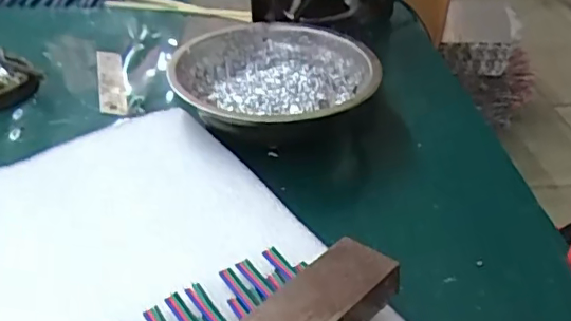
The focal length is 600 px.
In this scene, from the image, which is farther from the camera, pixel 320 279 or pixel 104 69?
pixel 104 69

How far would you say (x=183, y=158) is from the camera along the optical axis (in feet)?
1.059

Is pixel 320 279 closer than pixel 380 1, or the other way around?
pixel 320 279

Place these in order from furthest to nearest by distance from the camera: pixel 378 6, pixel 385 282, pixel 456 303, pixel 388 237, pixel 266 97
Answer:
1. pixel 378 6
2. pixel 266 97
3. pixel 388 237
4. pixel 456 303
5. pixel 385 282

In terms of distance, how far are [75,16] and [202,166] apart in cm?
31.7

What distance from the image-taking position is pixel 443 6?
126.0 centimetres

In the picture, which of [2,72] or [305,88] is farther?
[2,72]

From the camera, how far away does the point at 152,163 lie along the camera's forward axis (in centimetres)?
31.9

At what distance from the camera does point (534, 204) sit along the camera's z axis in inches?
12.46

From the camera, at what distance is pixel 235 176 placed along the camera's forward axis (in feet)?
1.039

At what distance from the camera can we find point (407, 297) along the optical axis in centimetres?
26.7

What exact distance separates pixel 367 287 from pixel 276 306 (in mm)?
36

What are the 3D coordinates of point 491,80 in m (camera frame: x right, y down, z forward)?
(0.554, -0.215, 1.604)

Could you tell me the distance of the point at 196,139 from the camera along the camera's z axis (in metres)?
0.341

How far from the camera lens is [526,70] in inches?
64.05

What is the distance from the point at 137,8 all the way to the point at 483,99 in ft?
4.079

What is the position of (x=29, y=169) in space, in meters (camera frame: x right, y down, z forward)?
(-0.139, 0.005, 0.324)

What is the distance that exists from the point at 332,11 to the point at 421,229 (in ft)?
0.826

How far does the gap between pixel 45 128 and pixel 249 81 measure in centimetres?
13.6

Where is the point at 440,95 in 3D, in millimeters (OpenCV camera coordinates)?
(108, -45, 415)

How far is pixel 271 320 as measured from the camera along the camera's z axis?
0.704ft

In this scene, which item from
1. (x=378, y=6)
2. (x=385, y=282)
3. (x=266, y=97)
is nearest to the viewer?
(x=385, y=282)

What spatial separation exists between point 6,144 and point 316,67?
8.01 inches
